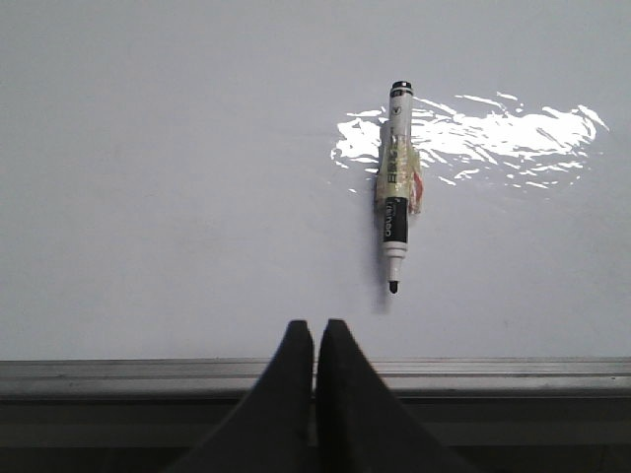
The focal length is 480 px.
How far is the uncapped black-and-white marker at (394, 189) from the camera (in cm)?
30.7
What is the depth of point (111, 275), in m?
0.30
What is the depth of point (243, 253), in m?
0.30
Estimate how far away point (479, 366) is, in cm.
29.0
